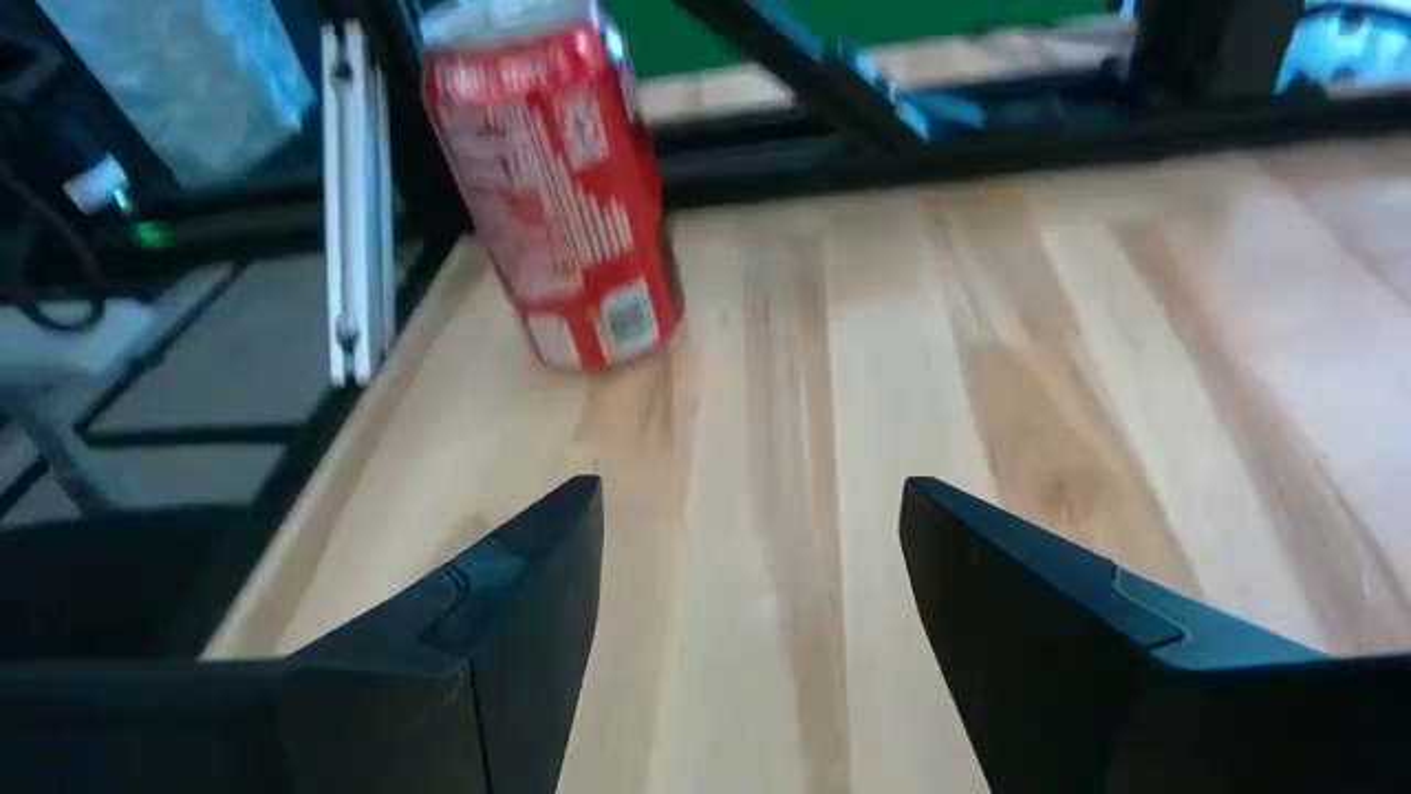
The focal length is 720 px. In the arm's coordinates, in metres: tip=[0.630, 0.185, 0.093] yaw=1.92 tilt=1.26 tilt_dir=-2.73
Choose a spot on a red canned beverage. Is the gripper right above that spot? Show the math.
Red canned beverage: pixel (552, 188)
Where the gripper would land: (821, 760)
Offset right in the image ≈ -0.057 m
Offset up in the image ≈ 0.133 m
Image right, in the arm's axes = (cos(yaw), sin(yaw)) = (cos(1.92), sin(1.92)) = (-0.342, 0.940)
Image up, in the arm's axes = (-sin(yaw), cos(yaw)) = (-0.940, -0.342)
Move = offset right * image right + offset up * image up = -0.057 * (-0.342, 0.940) + 0.133 * (-0.940, -0.342) = (-0.106, -0.099) m
Target = tip + move = (0.630, 0.185) + (-0.106, -0.099) = (0.524, 0.086) m
Length of the move = sqrt((-0.106)^2 + (-0.099)^2) = 0.145 m
Lined up (within 0.02 m)? 0.145 >= 0.02, so no
